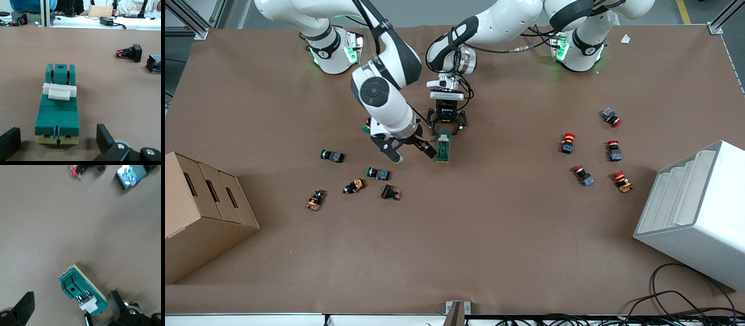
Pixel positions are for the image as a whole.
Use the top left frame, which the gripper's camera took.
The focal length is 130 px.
Q1. What depth would a depth sensor at the camera report for the white toggle at pixel x=59, y=91? In meters, please.
A1. Somewhere near 0.144 metres.

Q2. How much does the white toggle at pixel x=59, y=91 measure along its longest side? In meters, please.
A2. Approximately 0.037 metres.

